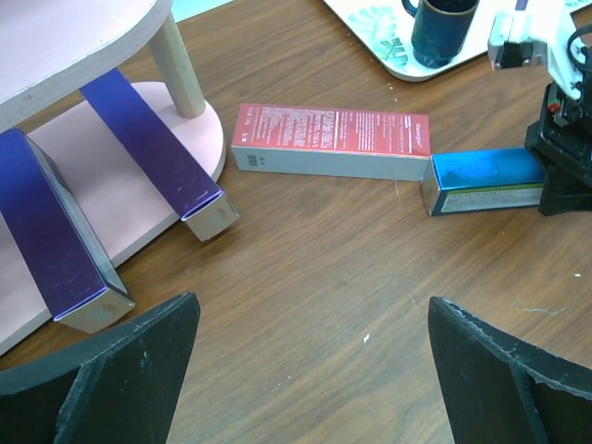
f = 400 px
- To pick up the red carton at <332, 143>, how wide is it across? I need it in mm.
- Approx. 66 mm.
- How long is the red carton at <332, 143> at its longest point? I need it in mm.
- Approx. 193 mm.
- How far off is the dark mug from whoever took this picture? I need it in mm.
- Approx. 420 mm.
- What depth would a depth sensor at the camera report for the blue carton at <486, 182>? I need it in mm.
- Approx. 364 mm.
